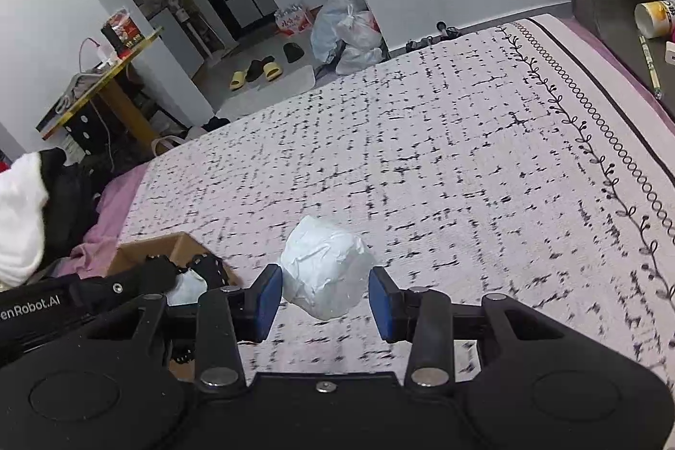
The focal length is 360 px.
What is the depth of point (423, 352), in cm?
6.6
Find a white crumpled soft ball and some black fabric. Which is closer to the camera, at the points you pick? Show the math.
White crumpled soft ball: at (324, 276), depth ≈ 13.1 cm
Black fabric: at (209, 266), depth ≈ 20.9 cm
Depths: 13.1 < 20.9
Closer to the camera: white crumpled soft ball
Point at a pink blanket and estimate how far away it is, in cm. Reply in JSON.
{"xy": [108, 206], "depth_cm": 79.1}
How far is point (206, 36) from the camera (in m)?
3.083
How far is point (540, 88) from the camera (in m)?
0.384
